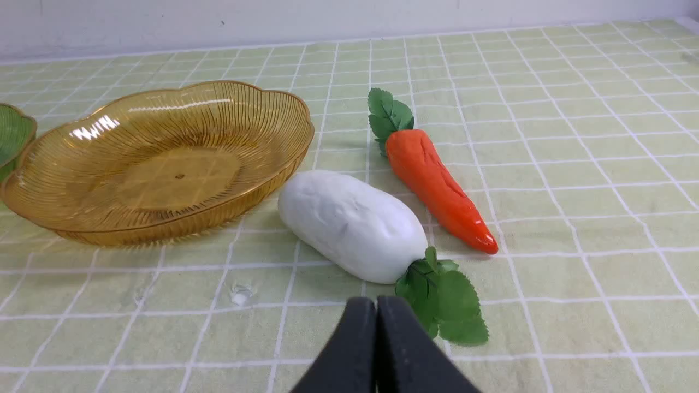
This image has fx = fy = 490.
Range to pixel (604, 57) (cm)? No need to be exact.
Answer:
about 61cm
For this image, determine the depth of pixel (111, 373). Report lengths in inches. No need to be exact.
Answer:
about 11in
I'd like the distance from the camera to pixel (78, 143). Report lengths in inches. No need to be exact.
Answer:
about 18in
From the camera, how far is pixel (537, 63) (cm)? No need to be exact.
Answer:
about 60cm
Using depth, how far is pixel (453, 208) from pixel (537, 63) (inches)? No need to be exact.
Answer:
about 14in
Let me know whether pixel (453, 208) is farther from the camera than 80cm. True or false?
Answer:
false
